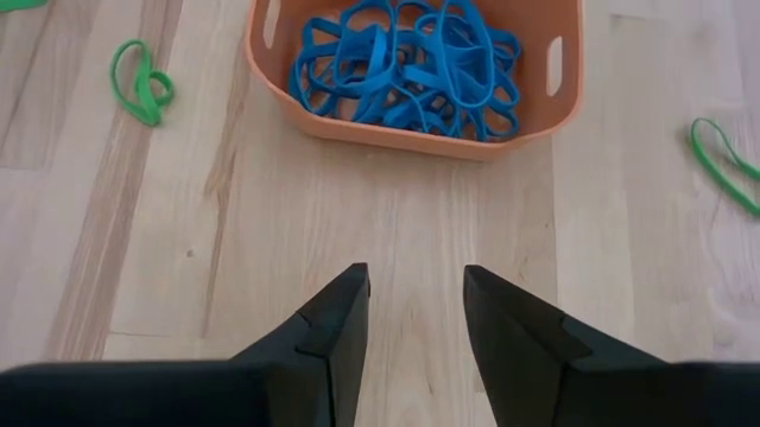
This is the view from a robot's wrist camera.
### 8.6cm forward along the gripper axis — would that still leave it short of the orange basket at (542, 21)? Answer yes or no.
yes

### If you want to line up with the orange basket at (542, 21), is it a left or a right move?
right

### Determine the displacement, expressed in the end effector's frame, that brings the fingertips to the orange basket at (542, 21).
right 7.9cm / up 8.2cm / forward 14.3cm

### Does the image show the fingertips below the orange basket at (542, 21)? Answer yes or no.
yes

